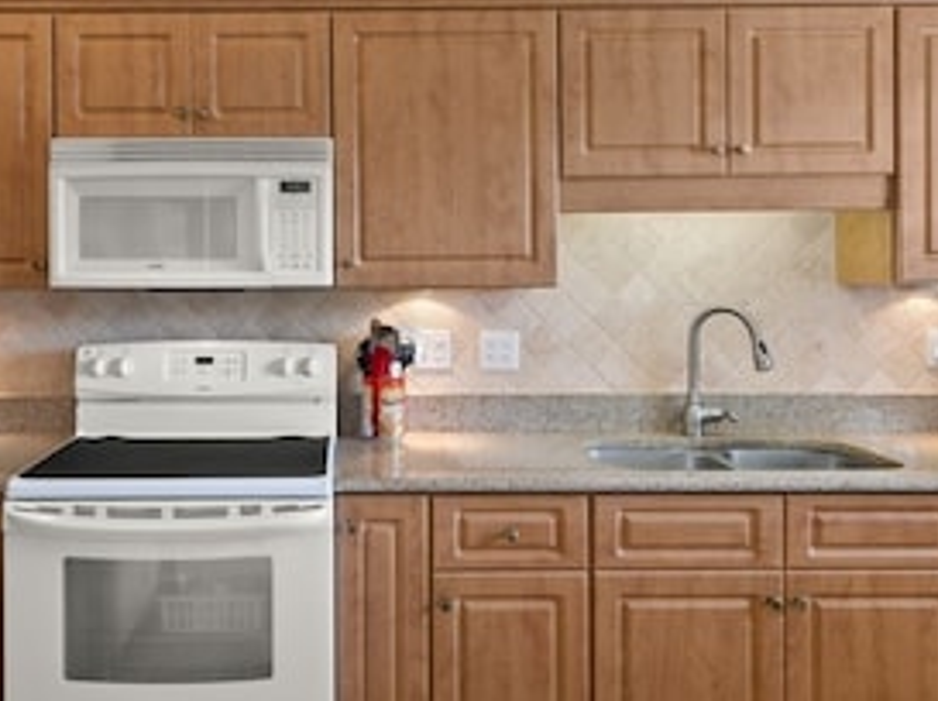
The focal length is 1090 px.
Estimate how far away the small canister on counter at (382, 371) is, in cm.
316.0
